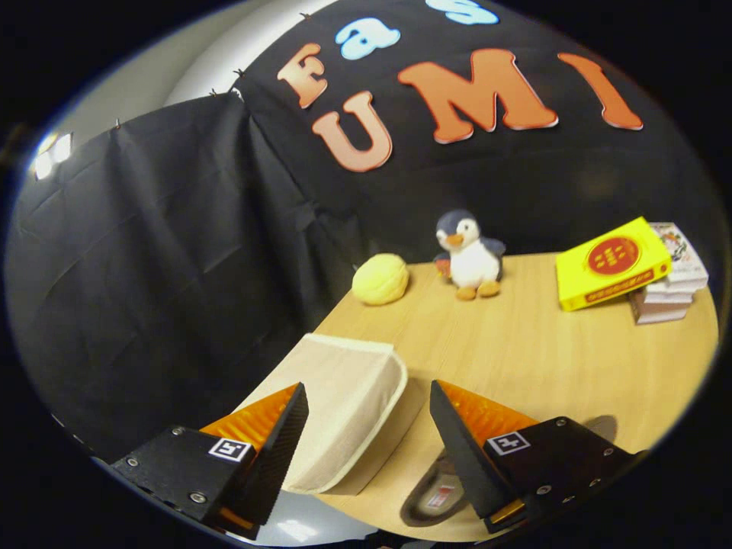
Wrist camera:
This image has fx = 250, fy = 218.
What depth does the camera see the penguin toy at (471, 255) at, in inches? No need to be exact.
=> around 21 in
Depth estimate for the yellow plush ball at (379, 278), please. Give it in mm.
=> around 662 mm
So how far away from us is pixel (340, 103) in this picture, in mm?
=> around 650 mm
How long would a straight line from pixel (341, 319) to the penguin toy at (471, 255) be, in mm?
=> around 432 mm
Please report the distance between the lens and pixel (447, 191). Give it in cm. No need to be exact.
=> around 71 cm
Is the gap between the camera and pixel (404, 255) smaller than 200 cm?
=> yes
